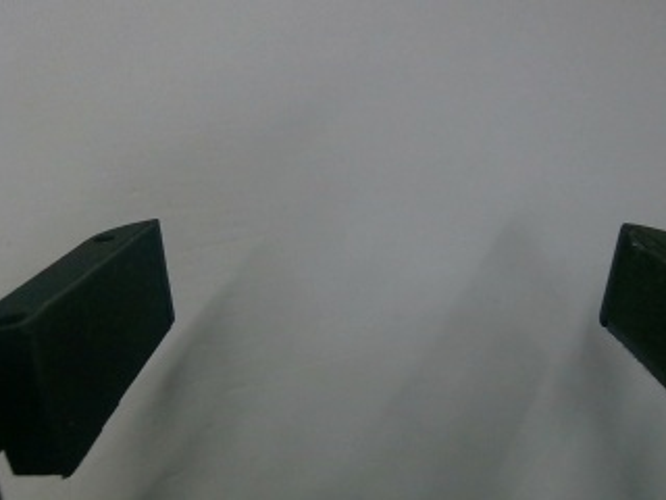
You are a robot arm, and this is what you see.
The camera's distance to the surface at [377, 419] comes out to 103 millimetres.
The surface at [590, 51] appears at a camera distance of 152 millimetres.
Of the two, the surface at [654, 76] and the surface at [192, 392], the one nearest the camera is the surface at [192, 392].
The surface at [529, 78] appears at a camera distance of 147 millimetres.
